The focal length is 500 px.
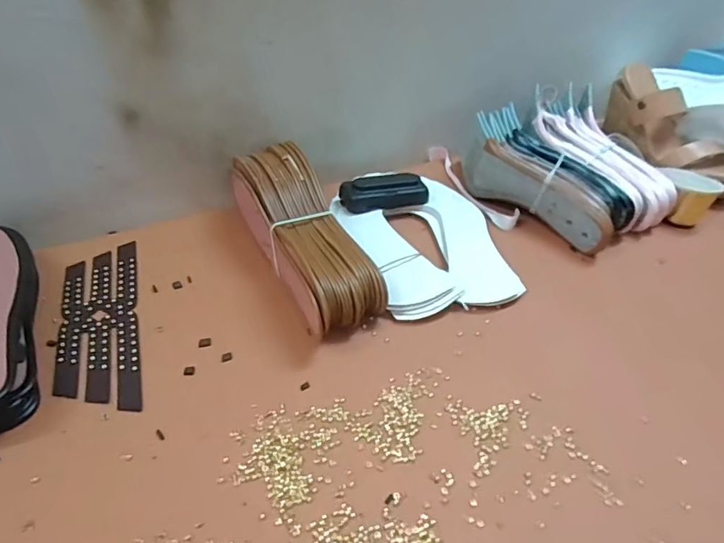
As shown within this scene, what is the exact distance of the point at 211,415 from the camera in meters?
0.392

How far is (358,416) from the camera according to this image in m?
0.408

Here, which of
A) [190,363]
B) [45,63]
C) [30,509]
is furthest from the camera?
[45,63]

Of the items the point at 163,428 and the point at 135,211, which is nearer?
the point at 163,428

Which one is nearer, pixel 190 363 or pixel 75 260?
pixel 190 363

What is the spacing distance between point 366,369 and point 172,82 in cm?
34.3

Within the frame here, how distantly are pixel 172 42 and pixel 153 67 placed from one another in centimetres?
3.0

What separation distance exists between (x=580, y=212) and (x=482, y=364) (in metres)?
0.229

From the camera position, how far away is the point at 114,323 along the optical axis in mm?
442

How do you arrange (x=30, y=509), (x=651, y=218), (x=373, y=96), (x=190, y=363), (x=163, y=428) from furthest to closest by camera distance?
(x=373, y=96) > (x=651, y=218) > (x=190, y=363) > (x=163, y=428) > (x=30, y=509)

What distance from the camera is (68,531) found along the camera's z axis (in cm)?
31.4

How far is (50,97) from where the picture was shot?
0.499 meters

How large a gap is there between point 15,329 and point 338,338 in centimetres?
27.2

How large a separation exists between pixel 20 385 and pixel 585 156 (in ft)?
2.126

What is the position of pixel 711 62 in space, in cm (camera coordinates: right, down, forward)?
(53.8, -32.3, 81.9)

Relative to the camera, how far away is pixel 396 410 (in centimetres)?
41.6

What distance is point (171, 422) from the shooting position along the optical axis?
0.383m

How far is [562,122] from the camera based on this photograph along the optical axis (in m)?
0.678

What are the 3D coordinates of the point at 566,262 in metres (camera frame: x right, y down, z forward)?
(0.233, -0.010, 0.594)

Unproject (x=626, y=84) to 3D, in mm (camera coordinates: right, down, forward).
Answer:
(373, -265, 742)

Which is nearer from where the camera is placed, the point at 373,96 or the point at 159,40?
the point at 159,40

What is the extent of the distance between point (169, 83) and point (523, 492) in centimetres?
48.3

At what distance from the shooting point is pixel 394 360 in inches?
17.96
